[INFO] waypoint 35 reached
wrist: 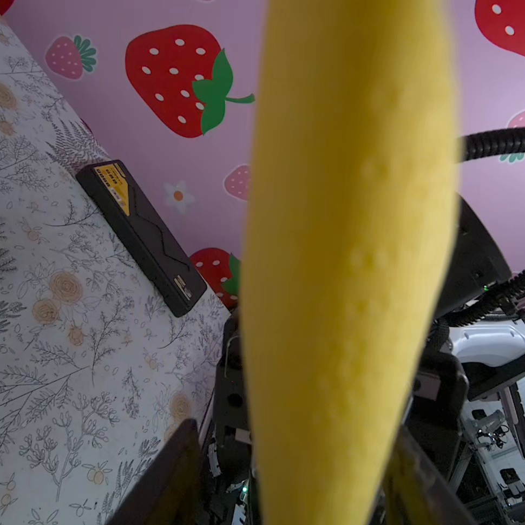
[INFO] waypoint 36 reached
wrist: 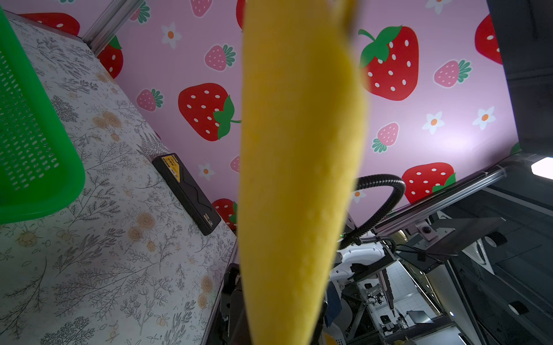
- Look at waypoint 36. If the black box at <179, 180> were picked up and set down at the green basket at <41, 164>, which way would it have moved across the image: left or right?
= left
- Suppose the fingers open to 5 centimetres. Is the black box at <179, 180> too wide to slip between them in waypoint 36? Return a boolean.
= True
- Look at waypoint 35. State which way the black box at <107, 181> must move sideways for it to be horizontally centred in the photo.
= right
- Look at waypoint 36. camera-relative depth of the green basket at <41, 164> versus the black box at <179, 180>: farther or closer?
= closer
